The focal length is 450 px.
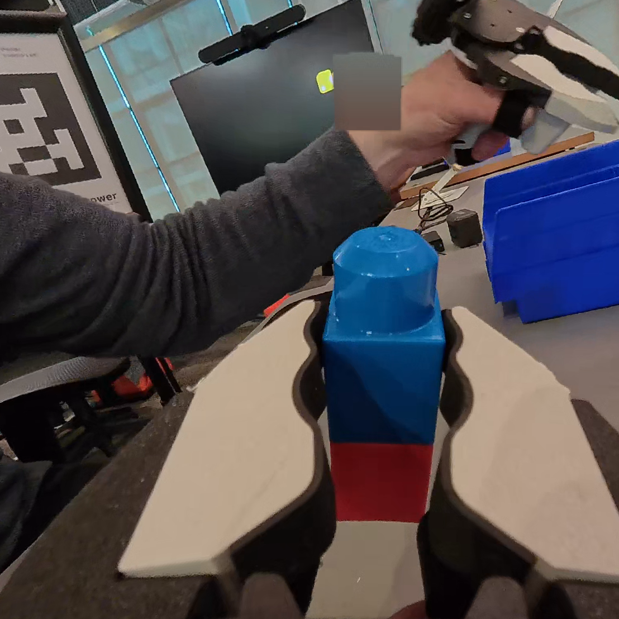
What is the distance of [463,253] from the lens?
64.9 centimetres

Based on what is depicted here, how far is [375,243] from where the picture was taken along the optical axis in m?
0.11

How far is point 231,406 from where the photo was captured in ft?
0.30

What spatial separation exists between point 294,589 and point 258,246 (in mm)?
303

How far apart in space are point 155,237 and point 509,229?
314 millimetres

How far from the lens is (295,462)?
7.6 cm

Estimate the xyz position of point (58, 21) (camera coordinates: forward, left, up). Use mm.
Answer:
(783, 357, 420)

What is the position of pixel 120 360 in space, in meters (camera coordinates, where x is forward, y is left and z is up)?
(0.546, 0.205, -0.062)

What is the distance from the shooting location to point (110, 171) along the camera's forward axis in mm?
833

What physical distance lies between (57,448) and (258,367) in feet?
2.04

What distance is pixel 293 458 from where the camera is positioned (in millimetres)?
77

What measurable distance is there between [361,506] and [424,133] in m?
0.34

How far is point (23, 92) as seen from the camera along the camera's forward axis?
762 millimetres

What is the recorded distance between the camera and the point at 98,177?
0.82 meters

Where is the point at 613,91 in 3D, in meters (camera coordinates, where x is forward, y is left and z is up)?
(0.340, -0.245, 0.173)

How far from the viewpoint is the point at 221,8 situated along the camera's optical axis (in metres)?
5.07
